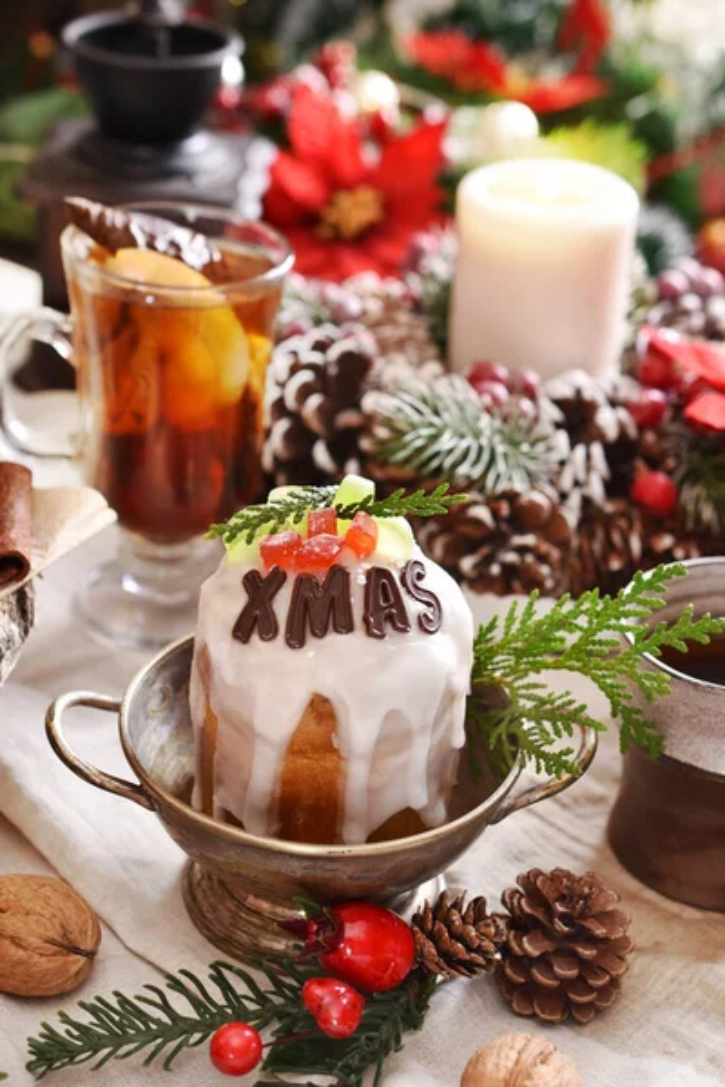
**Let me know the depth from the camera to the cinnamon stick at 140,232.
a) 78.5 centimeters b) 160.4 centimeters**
a)

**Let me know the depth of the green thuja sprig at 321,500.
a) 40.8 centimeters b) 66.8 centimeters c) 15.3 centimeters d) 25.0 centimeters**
b)

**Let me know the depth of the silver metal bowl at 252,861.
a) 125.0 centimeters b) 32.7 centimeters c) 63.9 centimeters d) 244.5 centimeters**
c)

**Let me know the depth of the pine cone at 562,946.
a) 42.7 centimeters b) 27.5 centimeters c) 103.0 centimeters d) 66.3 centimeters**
d)

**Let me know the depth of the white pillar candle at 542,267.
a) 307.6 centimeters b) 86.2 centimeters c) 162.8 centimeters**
b)

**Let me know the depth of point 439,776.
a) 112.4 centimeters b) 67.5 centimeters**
b)

